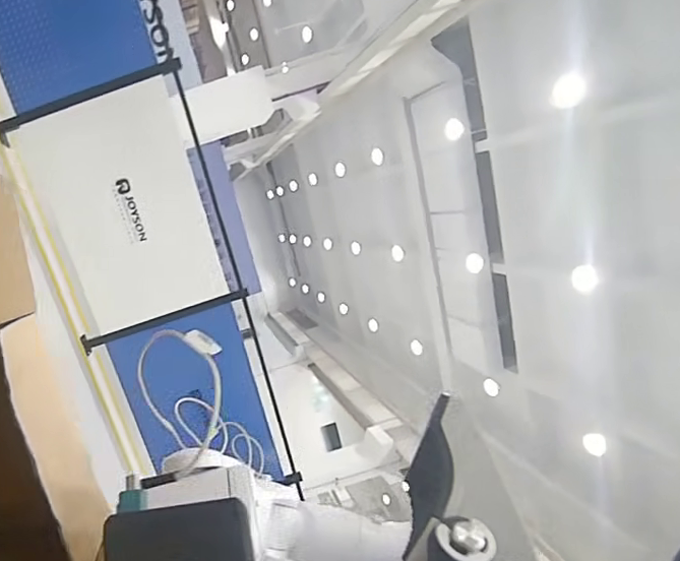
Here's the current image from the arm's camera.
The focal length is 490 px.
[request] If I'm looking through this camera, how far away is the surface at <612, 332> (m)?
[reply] 4.53
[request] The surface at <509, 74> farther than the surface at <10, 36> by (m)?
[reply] 2.35
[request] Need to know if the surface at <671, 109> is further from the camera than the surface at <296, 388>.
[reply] No
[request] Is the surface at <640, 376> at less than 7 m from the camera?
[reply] Yes
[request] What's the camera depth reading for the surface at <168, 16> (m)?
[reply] 3.27
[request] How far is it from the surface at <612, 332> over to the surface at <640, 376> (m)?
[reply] 0.40
